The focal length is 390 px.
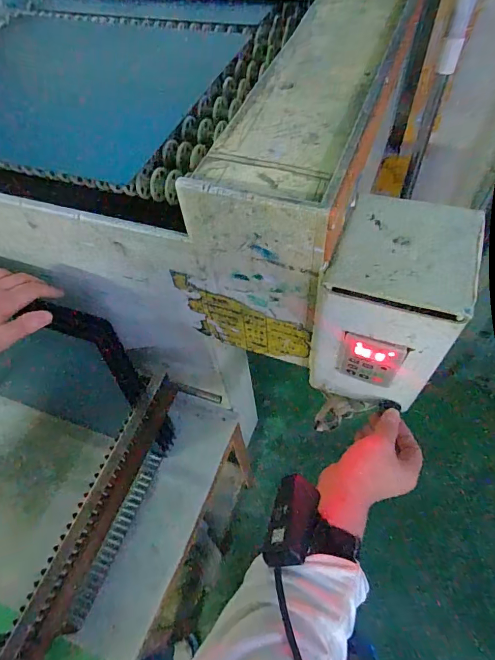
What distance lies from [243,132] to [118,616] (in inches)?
29.16

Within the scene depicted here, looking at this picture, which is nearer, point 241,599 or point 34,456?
point 241,599

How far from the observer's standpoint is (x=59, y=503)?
0.77 m

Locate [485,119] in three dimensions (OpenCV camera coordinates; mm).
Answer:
(448, -397, 746)

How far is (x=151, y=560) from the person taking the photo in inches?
27.10

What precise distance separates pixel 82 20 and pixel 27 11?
0.12 m

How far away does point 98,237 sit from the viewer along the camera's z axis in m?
0.46

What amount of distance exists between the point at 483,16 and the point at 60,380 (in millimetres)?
1050

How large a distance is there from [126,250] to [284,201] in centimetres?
22.0

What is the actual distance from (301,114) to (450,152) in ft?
1.84

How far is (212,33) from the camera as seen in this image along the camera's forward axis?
674 mm

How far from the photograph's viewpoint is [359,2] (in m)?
0.56

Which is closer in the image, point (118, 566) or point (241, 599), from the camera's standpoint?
point (241, 599)

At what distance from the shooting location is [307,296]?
40.4 cm

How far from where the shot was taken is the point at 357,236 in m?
0.38

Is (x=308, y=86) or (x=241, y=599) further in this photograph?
(x=308, y=86)

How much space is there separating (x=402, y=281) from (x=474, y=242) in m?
0.09

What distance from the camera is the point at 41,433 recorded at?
843 mm

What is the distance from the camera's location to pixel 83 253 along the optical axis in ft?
1.66

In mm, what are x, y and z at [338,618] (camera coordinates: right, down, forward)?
(65, 206, 281)

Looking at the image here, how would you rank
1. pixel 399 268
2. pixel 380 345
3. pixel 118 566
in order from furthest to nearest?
1. pixel 118 566
2. pixel 380 345
3. pixel 399 268

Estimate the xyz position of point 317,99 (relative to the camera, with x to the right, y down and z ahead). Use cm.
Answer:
(7.6, -24.8, 42.7)

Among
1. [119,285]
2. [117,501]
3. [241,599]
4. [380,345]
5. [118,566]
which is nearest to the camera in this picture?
[241,599]
